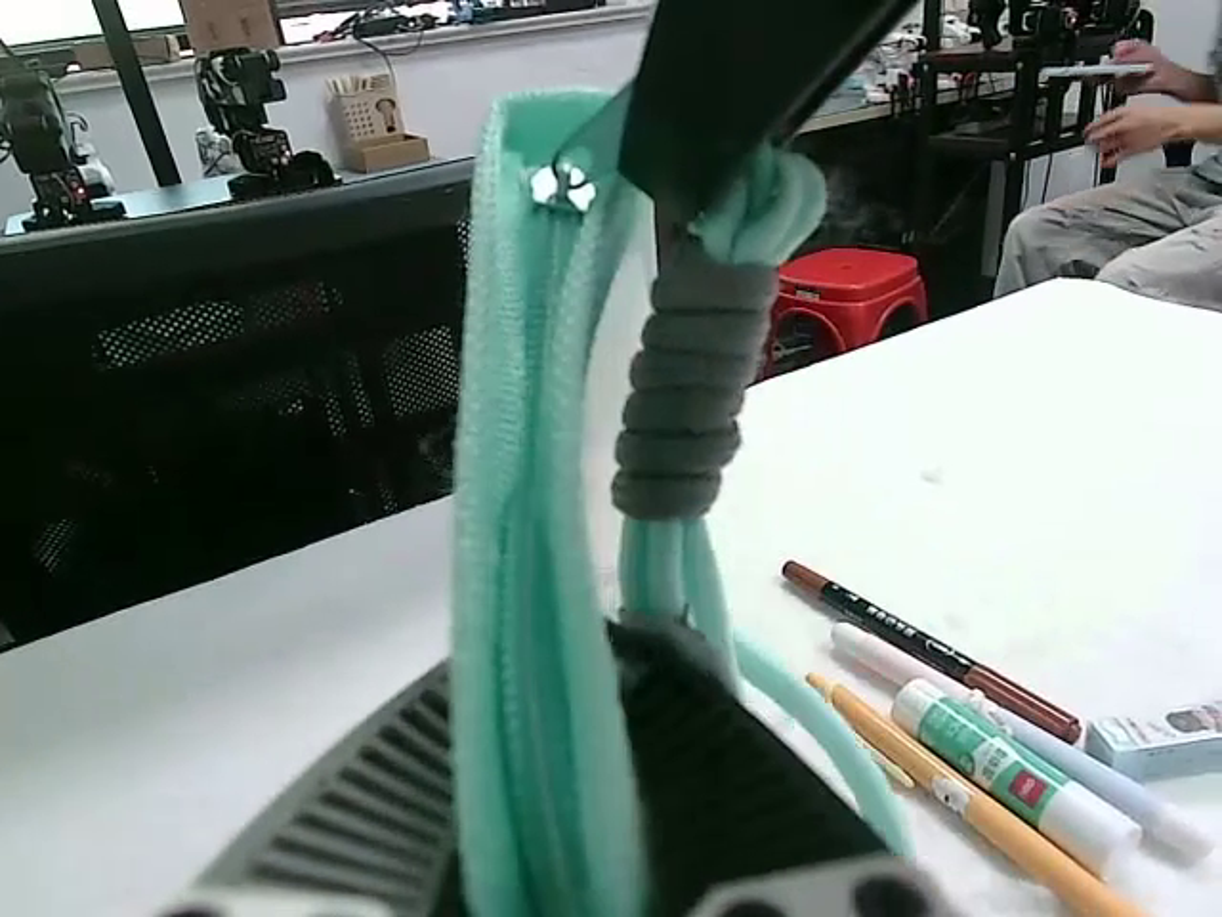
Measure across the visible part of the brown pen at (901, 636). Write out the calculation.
Real size ≈ 14.7 cm
Edges: (782, 570), (1079, 735)
Size in the image = √((1079 − 782)² + (735 − 570)²) = 340 px
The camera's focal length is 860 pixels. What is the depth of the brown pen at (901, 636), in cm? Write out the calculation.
Depth = focal length × real size / size in the image = 860 × 14.7 / 340 = 37.2 cm
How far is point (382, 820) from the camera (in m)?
0.089
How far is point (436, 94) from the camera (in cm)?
231.5
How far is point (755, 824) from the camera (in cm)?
9.2
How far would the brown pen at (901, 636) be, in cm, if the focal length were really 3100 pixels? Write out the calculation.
Depth = focal length × real size / size in the image = 3100 × 14.7 / 340 = 134.0 cm
